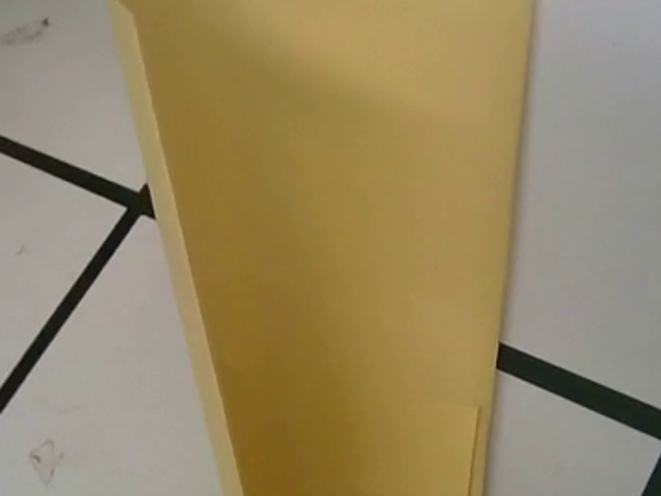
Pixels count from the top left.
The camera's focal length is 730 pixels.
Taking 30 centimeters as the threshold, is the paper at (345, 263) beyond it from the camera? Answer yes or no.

No

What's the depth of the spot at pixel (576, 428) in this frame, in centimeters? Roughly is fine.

About 10 centimeters

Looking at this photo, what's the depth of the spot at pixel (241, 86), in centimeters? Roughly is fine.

About 15 centimeters

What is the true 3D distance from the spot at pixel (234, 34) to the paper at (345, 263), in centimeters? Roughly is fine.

About 6 centimeters

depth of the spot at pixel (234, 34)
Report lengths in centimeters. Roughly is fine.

About 15 centimeters

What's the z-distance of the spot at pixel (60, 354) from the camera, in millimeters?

About 129 millimeters

